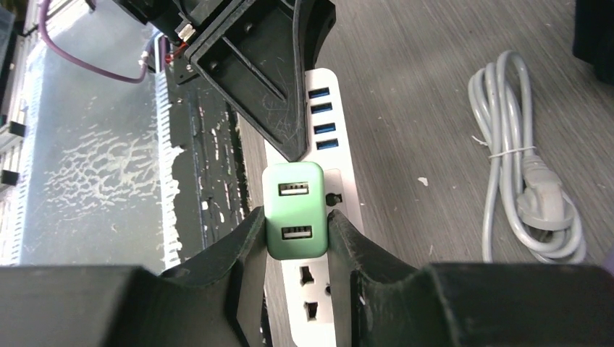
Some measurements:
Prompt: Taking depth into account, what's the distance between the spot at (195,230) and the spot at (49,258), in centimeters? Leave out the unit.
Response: 31.1

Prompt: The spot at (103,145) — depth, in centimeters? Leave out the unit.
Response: 52.8

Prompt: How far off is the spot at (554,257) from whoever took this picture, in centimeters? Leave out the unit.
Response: 22.5

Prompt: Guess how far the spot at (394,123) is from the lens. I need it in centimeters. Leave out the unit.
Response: 32.5

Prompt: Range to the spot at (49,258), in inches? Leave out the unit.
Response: 20.0

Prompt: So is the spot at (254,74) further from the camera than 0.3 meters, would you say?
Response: Nope.

